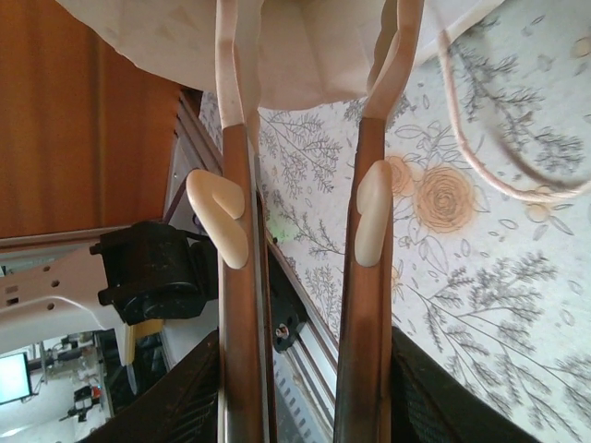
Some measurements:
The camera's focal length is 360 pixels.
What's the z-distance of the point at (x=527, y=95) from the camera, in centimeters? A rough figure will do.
From the viewpoint of this photo, the point at (x=527, y=95) is 17cm away.
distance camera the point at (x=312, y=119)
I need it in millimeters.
The point at (x=312, y=119) sits 304mm from the camera.
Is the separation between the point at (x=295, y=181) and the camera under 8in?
No
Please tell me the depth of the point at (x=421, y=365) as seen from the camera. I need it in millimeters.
The distance from the camera to the point at (x=421, y=365) is 69mm.
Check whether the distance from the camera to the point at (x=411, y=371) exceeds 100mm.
No
